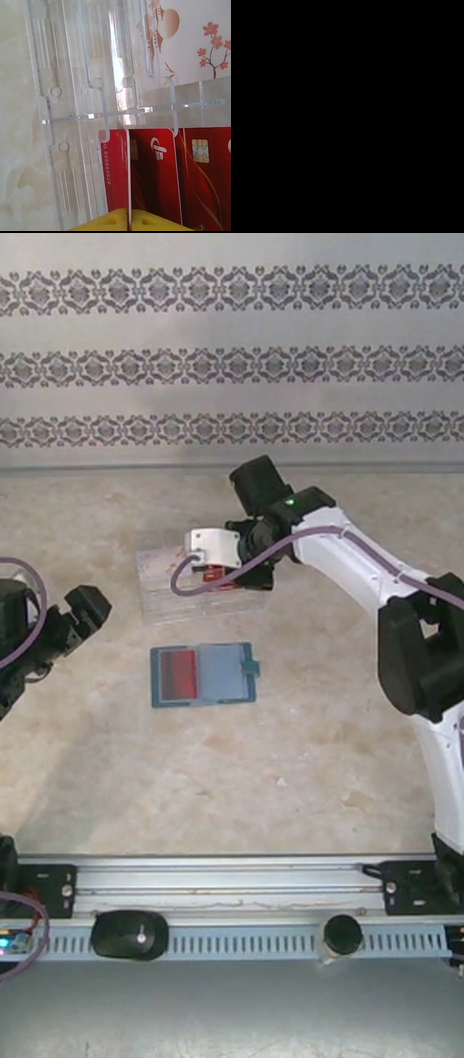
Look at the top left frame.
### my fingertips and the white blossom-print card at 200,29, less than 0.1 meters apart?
yes

